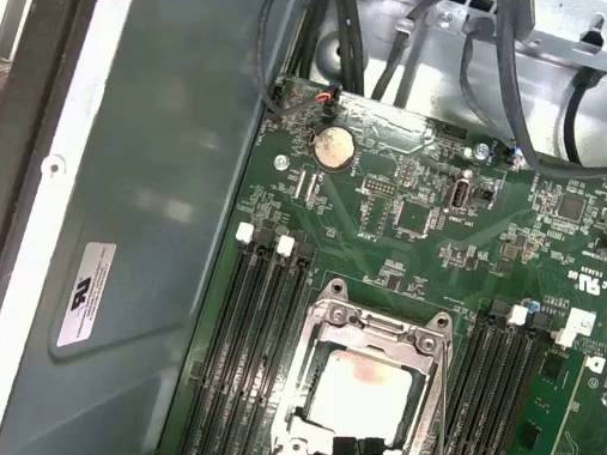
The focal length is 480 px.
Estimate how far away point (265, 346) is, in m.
0.242
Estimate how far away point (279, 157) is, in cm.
24.0
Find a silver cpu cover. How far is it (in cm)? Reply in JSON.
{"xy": [366, 369], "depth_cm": 23.3}
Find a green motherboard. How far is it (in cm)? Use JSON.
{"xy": [420, 211], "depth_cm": 24.0}
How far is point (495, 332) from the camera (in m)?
0.235
